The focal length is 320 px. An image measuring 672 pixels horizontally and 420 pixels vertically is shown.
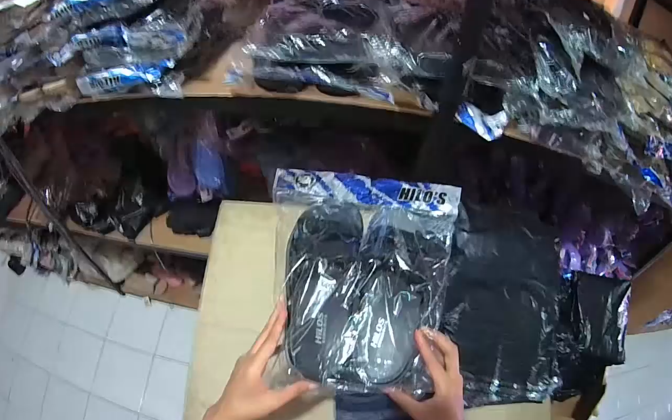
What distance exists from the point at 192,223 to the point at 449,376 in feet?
2.743

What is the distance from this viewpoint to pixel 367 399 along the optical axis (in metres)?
0.440

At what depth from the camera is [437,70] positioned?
43.7 cm

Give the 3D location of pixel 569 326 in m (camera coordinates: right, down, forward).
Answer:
(0.712, 0.327, 0.738)

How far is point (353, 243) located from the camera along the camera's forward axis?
0.390m

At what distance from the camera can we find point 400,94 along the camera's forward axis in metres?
0.518

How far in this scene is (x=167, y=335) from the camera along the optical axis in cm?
124.8

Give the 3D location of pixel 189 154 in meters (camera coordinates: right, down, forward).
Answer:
(-0.441, -0.175, 0.907)

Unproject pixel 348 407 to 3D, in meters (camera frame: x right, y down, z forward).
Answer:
(0.026, 0.306, 0.438)

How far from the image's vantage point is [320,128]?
960 millimetres

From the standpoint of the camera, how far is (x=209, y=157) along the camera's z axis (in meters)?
0.897

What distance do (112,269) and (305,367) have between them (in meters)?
1.347

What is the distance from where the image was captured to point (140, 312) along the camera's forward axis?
4.217ft

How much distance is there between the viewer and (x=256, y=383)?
0.298 m
